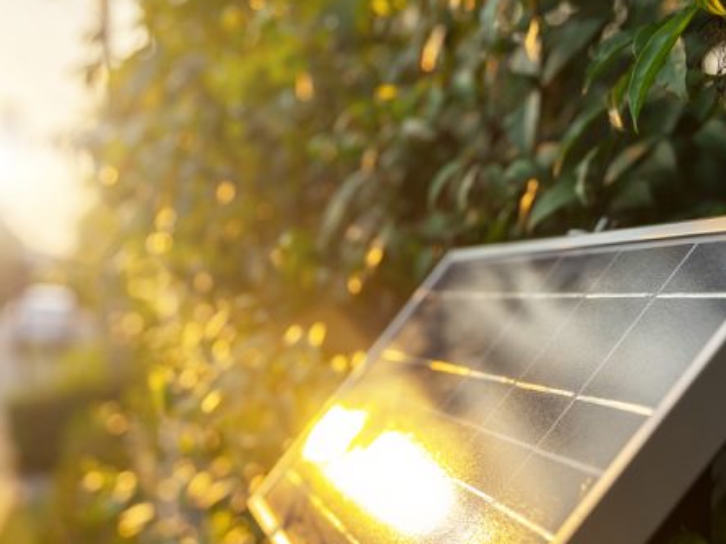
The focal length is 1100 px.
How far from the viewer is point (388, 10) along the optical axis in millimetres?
2734

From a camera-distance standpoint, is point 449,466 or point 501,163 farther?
point 501,163

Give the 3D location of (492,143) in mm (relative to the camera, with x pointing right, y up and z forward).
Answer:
(245, 245, 2187)

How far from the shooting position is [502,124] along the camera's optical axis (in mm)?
2135

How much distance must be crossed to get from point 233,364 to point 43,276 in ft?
18.2

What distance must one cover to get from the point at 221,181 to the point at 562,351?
197 cm

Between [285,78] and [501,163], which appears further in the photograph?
[285,78]

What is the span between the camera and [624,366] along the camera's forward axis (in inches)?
46.4

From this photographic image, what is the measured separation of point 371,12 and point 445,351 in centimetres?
131

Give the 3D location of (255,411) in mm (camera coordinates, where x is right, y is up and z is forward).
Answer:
(-267, -348, 2731)

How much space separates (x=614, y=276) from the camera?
1.37 meters

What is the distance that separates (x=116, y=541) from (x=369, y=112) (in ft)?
16.5

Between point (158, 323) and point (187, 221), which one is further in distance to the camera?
point (158, 323)

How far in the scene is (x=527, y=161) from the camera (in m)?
1.93

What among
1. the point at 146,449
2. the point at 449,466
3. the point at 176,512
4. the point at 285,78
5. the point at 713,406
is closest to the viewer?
the point at 713,406

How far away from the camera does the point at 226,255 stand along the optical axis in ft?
10.5

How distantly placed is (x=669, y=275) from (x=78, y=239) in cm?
685

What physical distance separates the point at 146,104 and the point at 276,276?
39.7 inches

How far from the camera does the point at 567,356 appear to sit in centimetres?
131

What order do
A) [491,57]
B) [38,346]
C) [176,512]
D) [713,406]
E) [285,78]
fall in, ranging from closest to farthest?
1. [713,406]
2. [491,57]
3. [285,78]
4. [176,512]
5. [38,346]

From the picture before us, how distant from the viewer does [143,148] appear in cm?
356

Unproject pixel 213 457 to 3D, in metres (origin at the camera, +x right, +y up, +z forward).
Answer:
(-0.43, -0.53, 3.13)

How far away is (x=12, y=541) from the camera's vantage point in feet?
32.2
